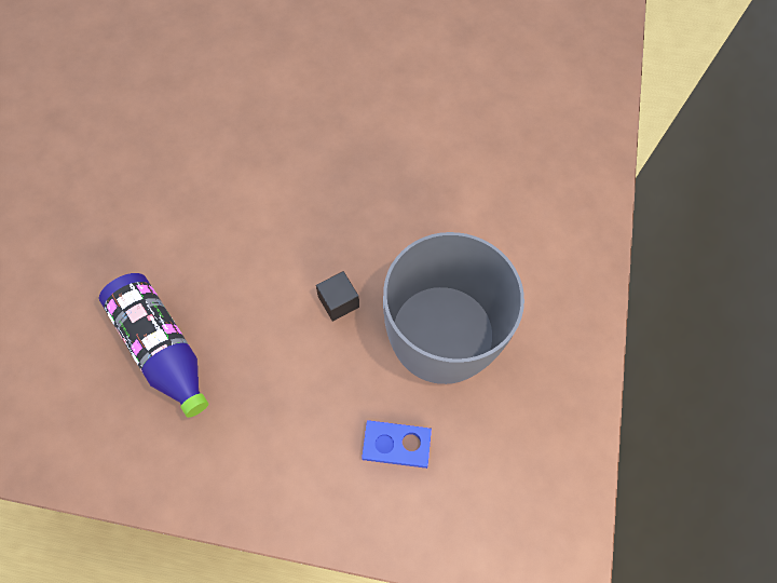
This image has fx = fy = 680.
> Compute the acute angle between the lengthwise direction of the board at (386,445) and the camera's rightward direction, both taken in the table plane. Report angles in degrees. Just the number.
7
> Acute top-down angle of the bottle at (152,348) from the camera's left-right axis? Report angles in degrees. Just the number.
54
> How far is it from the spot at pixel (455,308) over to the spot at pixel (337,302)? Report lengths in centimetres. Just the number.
16.2
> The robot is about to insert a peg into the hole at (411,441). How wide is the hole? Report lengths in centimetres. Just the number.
2.3
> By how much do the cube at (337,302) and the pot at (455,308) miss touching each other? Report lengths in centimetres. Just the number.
4.1
